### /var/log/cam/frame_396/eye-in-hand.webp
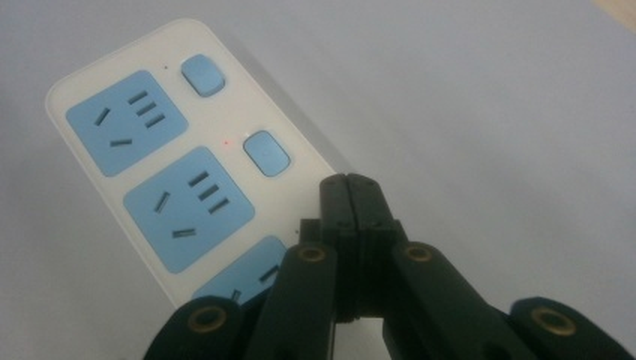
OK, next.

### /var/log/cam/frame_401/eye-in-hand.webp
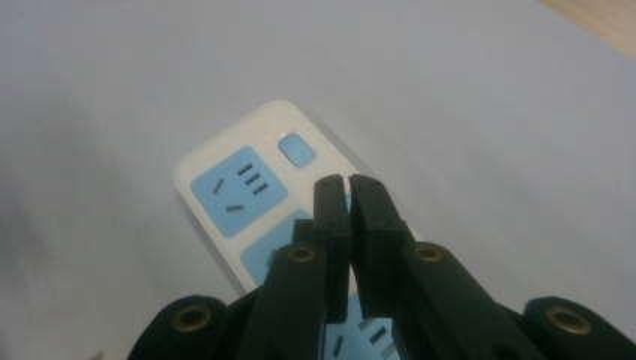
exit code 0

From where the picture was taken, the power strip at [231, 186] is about 149 mm away.
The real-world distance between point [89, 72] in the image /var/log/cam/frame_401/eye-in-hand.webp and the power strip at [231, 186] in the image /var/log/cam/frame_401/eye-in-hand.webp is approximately 147 mm.
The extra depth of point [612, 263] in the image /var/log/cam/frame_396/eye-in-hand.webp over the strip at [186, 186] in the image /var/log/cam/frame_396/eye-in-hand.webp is 33 mm.
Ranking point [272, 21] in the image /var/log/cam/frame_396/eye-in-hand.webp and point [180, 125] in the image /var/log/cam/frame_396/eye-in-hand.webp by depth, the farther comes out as point [272, 21] in the image /var/log/cam/frame_396/eye-in-hand.webp.
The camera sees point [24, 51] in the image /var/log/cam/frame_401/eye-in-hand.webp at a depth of 219 mm.
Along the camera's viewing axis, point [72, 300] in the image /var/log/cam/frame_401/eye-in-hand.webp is 157 mm out.
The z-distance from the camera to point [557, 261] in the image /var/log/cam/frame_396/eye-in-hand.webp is 146 mm.
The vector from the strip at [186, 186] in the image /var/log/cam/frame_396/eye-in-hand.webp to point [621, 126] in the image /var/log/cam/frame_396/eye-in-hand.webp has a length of 216 mm.
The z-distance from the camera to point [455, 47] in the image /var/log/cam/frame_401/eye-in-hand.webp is 220 mm.
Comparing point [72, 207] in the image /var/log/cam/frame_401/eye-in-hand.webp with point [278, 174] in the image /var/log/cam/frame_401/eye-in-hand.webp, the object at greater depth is point [72, 207] in the image /var/log/cam/frame_401/eye-in-hand.webp.
